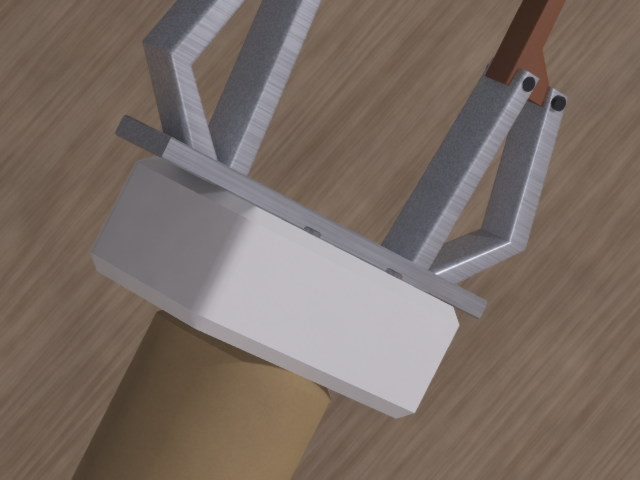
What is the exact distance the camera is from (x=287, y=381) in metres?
0.650

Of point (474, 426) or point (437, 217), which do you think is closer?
point (437, 217)

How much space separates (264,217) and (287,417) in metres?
0.059

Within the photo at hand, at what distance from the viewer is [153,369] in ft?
2.148

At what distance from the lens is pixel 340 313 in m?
0.652

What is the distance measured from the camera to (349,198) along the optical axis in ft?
5.255

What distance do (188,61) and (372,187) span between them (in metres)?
0.984

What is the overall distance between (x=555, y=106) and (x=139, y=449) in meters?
0.159

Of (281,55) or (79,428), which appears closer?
(281,55)

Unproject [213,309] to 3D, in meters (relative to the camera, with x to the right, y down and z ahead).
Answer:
(-0.027, 0.018, 0.625)

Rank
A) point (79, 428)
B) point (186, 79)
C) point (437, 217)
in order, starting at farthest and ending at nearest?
point (79, 428)
point (437, 217)
point (186, 79)

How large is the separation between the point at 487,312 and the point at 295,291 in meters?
0.963

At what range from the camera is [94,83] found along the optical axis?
160.8cm

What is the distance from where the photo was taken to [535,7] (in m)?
0.698

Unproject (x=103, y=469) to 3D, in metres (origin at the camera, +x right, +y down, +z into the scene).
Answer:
(-0.058, 0.061, 0.655)

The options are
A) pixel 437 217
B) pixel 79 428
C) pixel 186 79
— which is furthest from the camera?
pixel 79 428

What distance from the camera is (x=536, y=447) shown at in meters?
1.588

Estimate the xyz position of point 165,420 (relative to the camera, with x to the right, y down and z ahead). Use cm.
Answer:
(-4.1, 4.8, 64.8)

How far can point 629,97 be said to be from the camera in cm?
160.8

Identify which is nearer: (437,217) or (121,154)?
(437,217)

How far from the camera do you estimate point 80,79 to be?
1609 millimetres

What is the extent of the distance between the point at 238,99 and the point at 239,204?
3.1 cm

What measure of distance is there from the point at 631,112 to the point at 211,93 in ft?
0.902
